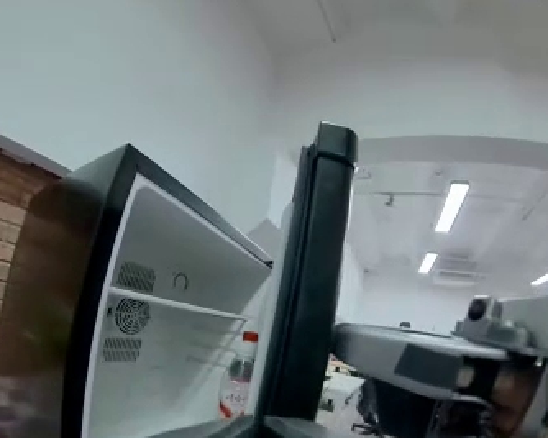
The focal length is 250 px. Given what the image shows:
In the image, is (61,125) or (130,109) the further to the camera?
(130,109)

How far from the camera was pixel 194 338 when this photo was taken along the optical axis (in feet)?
1.754

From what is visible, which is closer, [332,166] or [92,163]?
[332,166]

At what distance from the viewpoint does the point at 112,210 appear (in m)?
0.211

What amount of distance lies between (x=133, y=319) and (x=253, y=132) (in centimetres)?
144.1

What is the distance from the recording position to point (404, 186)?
3190 mm

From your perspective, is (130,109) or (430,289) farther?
(430,289)

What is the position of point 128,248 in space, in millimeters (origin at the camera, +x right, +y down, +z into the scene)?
(-264, 42, 411)

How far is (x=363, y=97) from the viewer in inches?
60.26

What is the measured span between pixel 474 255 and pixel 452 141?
14.544 feet

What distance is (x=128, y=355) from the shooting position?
394 mm

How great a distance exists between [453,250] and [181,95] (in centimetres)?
515.1

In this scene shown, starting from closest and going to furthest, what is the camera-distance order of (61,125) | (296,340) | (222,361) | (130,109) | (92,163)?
(296,340) → (92,163) → (222,361) → (61,125) → (130,109)

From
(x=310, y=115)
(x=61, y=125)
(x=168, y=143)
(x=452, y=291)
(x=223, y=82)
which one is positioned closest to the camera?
(x=61, y=125)

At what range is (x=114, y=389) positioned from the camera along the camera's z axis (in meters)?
0.346

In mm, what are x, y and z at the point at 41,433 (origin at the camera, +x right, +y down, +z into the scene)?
(-243, 200, 126)

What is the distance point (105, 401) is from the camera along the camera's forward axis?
325 millimetres

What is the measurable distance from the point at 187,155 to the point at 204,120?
230mm

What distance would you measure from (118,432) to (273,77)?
225.1cm

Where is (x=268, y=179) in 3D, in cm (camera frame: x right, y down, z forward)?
(-3.0, -21.4, 138.3)

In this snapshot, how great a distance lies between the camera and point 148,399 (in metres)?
0.409

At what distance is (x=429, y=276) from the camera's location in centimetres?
474.7

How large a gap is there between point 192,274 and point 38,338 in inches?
16.04
